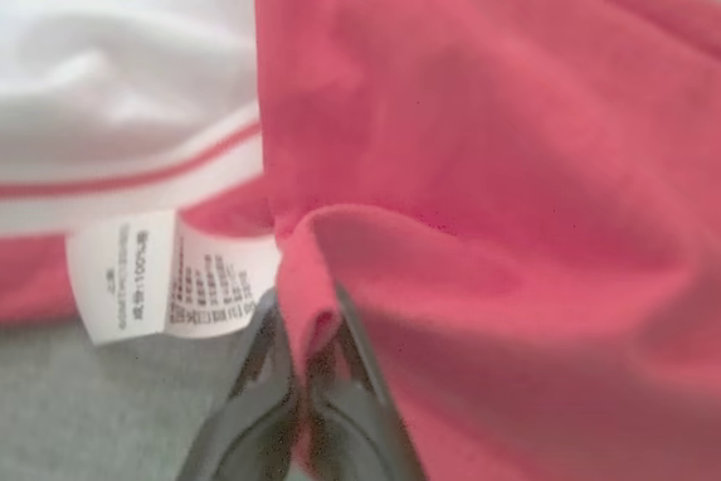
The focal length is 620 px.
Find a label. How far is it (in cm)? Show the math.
Pixel: (175, 281)
Endpoints: (170, 210), (177, 336)
Span in the image = √((177 - 170)² + (336 - 210)²) = 126 px
Actual span ≈ 2.6 cm
Distance = focal length × actual span / span in the image = 620 × 2.6 / 126 = 12.8 cm
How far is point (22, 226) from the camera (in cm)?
14.4
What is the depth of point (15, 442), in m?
0.127
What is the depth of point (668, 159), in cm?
12.9
